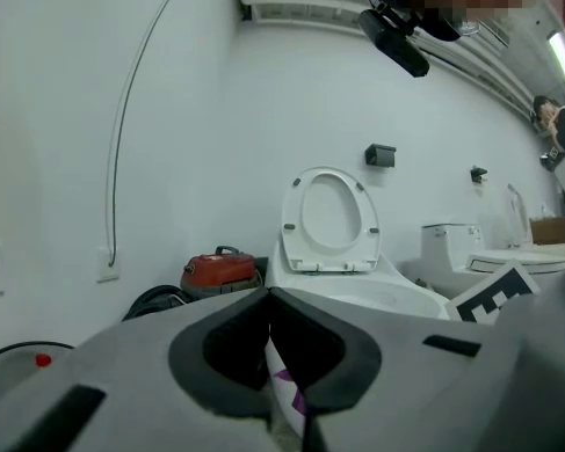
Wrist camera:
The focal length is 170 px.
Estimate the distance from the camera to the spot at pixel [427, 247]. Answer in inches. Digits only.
31.3
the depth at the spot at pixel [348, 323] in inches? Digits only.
2.8
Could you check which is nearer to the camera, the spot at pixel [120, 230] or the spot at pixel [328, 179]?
spot at pixel [120, 230]
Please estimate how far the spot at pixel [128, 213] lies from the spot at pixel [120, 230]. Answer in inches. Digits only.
2.2
